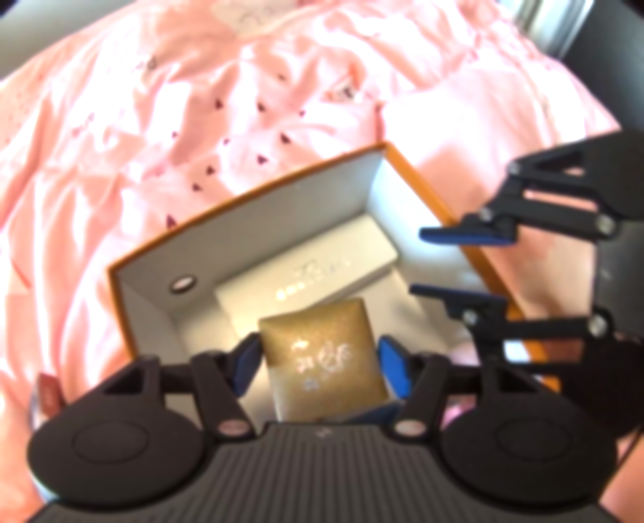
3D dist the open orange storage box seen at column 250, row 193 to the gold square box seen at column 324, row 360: 11 cm.
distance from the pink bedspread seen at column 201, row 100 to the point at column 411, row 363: 37 cm.
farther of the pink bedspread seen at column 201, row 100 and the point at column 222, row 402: The pink bedspread seen at column 201, row 100.
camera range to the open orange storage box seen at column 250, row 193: 18 cm.
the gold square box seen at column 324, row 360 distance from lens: 14 cm.
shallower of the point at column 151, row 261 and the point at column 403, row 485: The point at column 403, row 485.
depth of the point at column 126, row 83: 30 cm.
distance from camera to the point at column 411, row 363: 11 cm.
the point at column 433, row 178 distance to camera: 26 cm.
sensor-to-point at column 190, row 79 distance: 31 cm.
